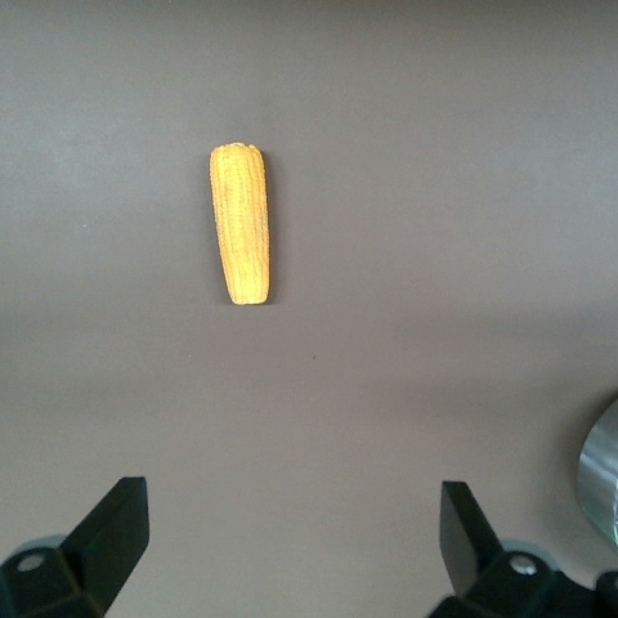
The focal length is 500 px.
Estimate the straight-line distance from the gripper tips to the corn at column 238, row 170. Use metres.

0.361 m

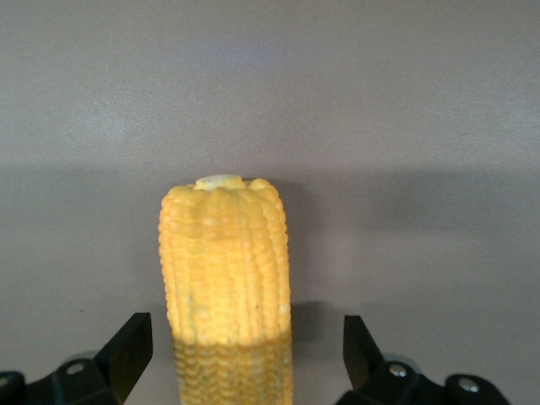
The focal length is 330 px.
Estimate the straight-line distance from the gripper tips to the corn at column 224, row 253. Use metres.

0.067 m

